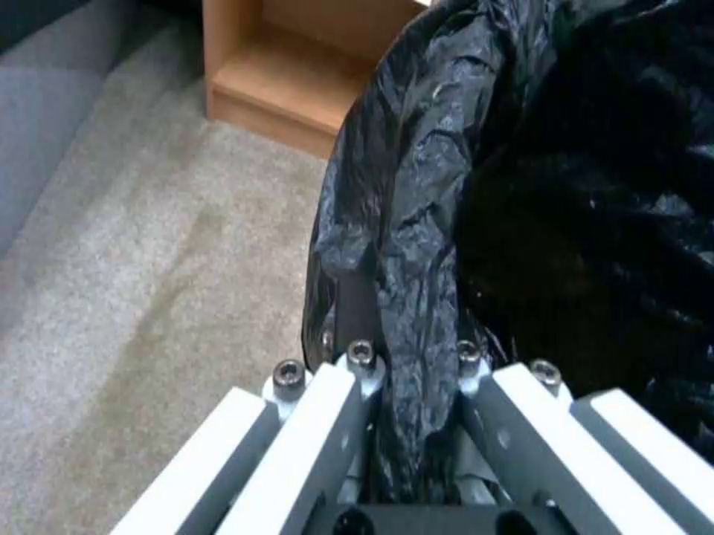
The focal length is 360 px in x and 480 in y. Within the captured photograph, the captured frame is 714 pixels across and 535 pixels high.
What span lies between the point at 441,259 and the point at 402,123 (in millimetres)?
40

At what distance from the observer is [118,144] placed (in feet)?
2.04

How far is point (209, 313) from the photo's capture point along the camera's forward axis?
49.5cm

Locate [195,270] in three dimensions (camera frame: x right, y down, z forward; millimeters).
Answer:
(-235, 3, 527)

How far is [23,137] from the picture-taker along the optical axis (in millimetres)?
464

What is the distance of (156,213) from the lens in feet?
1.85

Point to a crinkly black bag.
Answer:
[416, 223]

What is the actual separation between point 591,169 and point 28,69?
0.61 m

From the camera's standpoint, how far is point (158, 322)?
0.47 metres

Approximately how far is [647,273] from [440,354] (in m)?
0.18

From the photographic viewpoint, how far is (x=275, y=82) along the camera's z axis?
0.74m

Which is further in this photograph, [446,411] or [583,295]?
[583,295]

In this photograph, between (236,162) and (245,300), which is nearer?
(245,300)

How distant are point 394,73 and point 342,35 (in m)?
0.83

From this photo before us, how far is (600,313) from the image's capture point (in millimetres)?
220

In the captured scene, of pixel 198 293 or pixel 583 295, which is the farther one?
pixel 198 293

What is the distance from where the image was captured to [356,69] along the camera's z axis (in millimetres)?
858

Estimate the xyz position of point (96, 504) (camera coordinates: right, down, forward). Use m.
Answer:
(-0.256, 0.173, 0.353)
